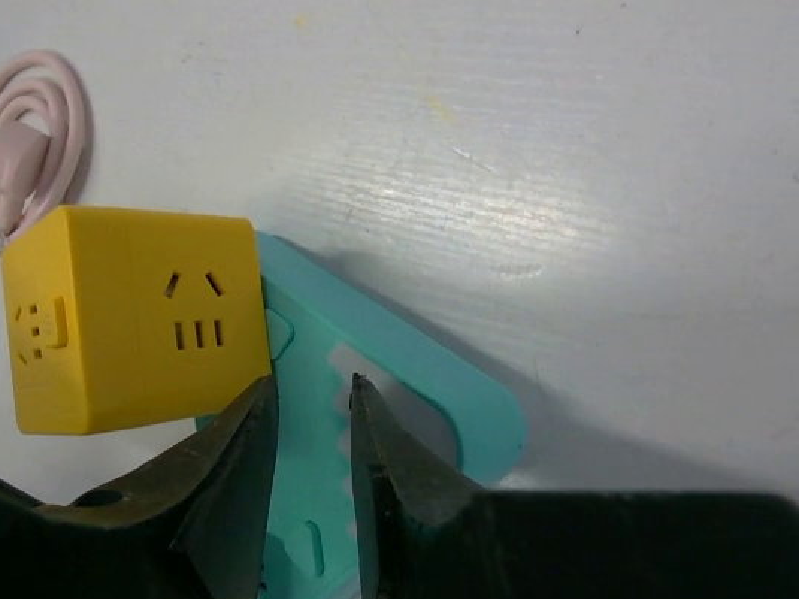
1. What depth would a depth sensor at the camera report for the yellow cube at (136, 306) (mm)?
148 mm
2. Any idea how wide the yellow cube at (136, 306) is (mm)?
74 mm
